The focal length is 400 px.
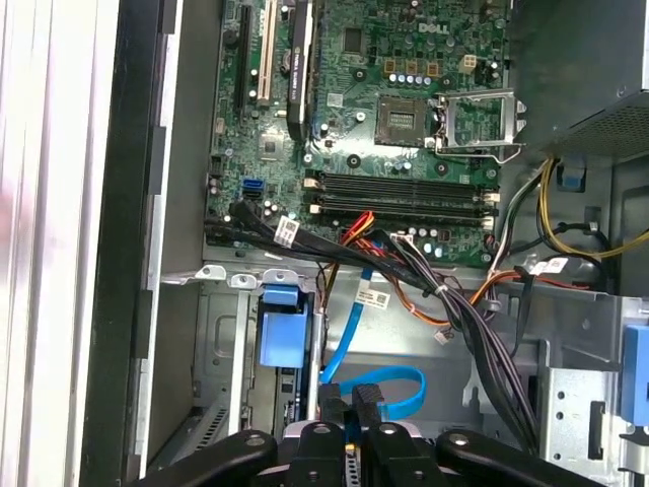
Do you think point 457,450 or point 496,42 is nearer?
point 457,450

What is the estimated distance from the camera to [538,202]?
0.328 metres

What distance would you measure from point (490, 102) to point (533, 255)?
13.8cm

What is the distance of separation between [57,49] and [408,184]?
335 mm

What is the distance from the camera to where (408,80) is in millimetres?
339

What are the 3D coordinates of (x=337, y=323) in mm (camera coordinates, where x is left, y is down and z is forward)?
(-13, 66, 353)

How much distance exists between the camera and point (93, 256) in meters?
0.357

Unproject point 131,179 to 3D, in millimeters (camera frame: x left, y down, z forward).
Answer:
(86, -31, 181)

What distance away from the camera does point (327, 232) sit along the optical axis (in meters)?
0.337

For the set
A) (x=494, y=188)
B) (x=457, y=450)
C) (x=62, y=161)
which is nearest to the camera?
(x=457, y=450)

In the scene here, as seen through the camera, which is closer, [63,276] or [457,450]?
[457,450]

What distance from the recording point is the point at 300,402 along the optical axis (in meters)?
0.206

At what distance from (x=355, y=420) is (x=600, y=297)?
15.8 centimetres

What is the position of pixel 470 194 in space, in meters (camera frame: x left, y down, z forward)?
(-0.124, -0.045, 0.336)

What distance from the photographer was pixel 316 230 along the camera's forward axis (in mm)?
338

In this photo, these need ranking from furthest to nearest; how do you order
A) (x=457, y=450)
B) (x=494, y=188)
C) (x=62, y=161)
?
(x=62, y=161)
(x=494, y=188)
(x=457, y=450)

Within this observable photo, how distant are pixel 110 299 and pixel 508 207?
310 millimetres

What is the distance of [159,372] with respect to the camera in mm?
253

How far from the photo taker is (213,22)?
1.057 feet

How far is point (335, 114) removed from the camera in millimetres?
344

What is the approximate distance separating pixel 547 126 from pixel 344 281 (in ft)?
0.644

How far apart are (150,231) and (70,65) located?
0.902ft

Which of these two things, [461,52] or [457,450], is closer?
[457,450]
